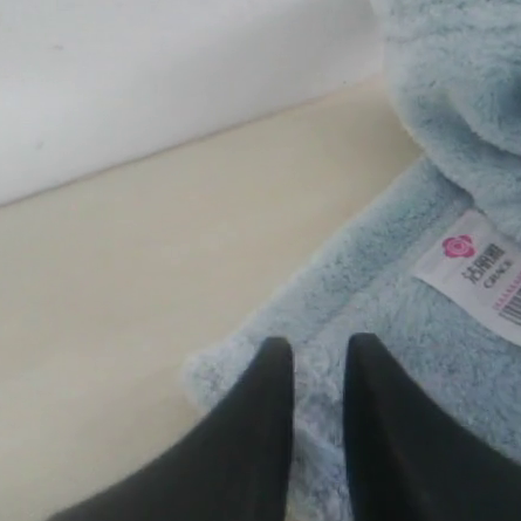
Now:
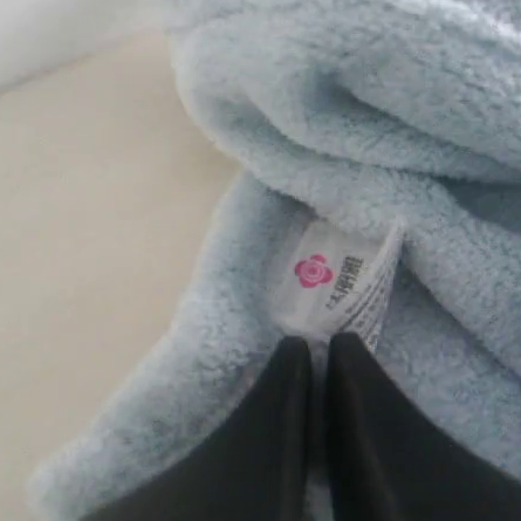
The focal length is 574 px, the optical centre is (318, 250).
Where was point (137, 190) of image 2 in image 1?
[309, 190]
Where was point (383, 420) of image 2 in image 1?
on the gripper
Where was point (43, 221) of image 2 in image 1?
[232, 208]
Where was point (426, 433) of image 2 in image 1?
on the gripper
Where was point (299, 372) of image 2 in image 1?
on the gripper
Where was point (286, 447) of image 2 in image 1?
on the gripper
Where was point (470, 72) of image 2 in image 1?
out of view
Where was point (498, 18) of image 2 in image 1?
out of view
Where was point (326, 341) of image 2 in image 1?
moved
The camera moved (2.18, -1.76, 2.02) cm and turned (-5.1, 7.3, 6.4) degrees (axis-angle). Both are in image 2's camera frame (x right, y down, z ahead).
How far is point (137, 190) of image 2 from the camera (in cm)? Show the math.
Same point in image 1: (309, 190)
Lens distortion: small
Without the rotation = (309, 190) rotated by (5.1, -7.3, -6.4) degrees = (225, 142)
Disparity in x = 225 - 137 = 88 px
Pixels from centre = 225 - 318 = -93 px
Depth = (focal length * move right - pixels from centre * move ahead) / disparity = (574 * 2.18 - (-93) * 2.02) / 88 = (1251.32 - (-187.86)) / 88 = 1439.18 / 88 = 16.4 cm
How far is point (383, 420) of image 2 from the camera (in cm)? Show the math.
Same point in image 1: it moves with the camera, so can't triangulate
Estimated depth ~ 8.2 cm
